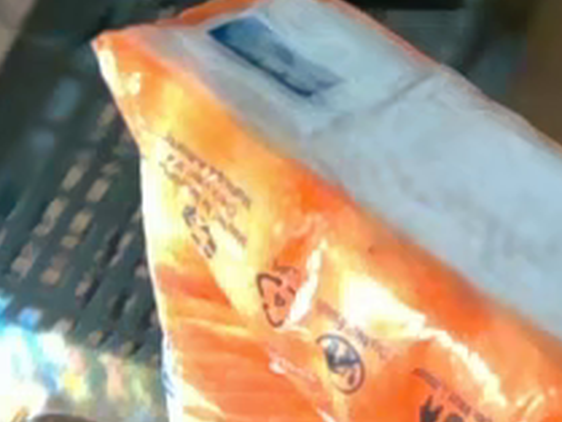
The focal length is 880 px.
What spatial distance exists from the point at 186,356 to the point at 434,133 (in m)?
0.04

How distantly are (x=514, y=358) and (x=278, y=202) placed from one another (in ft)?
0.08

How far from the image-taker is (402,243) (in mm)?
73

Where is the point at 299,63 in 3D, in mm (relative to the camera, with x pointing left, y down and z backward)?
(-2, -15, -92)

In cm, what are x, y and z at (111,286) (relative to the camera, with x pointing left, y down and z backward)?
(10.9, 5.1, -61.3)

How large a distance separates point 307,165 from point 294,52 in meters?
0.02

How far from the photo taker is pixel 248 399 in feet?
0.33

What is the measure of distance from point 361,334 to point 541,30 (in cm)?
54.2

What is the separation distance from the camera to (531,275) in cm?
7.1

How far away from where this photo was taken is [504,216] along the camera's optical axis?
3.04 inches

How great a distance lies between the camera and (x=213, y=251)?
0.09 metres

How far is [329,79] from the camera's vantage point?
9.1 cm

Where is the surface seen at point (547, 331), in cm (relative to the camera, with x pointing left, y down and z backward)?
(-2.1, 1.0, -6.6)

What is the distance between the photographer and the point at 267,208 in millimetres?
80

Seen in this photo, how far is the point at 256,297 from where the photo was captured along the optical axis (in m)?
0.08

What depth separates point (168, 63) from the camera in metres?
0.09
